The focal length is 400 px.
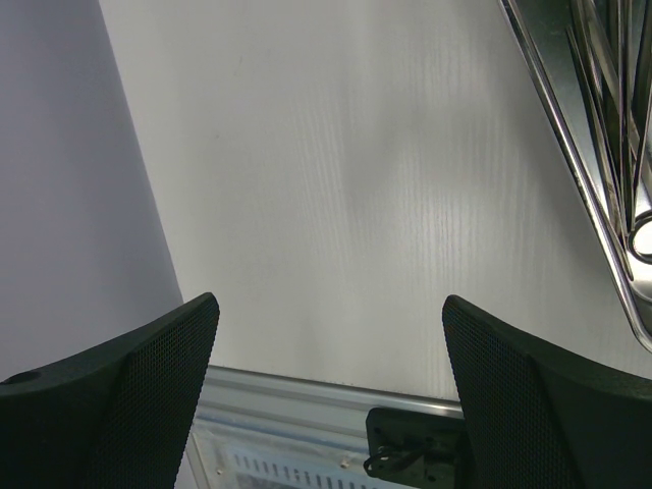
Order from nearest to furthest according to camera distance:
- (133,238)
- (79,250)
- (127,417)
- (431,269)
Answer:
(127,417) < (431,269) < (79,250) < (133,238)

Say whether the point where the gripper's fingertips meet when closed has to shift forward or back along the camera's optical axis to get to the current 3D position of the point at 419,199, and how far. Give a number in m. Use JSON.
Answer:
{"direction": "forward", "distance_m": 0.091}

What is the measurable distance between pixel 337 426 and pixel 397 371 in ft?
0.27

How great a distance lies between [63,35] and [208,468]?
0.42m

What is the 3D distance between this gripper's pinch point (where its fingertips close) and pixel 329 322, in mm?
154

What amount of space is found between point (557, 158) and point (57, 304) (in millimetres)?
346

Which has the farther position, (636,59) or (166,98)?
(166,98)

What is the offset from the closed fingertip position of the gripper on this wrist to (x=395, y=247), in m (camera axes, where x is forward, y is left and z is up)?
(0.108, -0.042, 0.021)

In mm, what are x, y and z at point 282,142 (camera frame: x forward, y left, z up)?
(258, 33, 68)

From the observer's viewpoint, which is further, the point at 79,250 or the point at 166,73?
the point at 79,250

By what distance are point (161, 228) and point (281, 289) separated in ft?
0.38

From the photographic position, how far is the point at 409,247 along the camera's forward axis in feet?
0.83

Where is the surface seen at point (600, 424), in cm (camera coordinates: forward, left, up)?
(6.2, -4.2, -2.8)

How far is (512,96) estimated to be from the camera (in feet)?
0.67

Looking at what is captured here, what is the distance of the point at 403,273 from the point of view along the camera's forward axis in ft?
0.86

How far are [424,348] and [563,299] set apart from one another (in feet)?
0.31

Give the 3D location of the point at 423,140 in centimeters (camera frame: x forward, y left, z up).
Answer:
(22.6, -5.2, 6.1)

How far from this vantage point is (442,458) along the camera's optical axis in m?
0.31

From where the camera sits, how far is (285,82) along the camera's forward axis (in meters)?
0.24

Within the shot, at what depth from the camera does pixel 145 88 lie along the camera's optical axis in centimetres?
28.0

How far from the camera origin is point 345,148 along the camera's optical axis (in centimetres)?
24.4

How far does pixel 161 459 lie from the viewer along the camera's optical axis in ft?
0.33

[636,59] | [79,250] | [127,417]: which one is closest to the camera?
[127,417]

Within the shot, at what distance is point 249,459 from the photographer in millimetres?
391

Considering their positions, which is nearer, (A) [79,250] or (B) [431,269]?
(B) [431,269]

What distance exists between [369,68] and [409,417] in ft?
0.82

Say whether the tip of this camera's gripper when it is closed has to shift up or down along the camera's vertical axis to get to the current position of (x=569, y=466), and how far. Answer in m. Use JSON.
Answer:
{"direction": "down", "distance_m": 0.019}
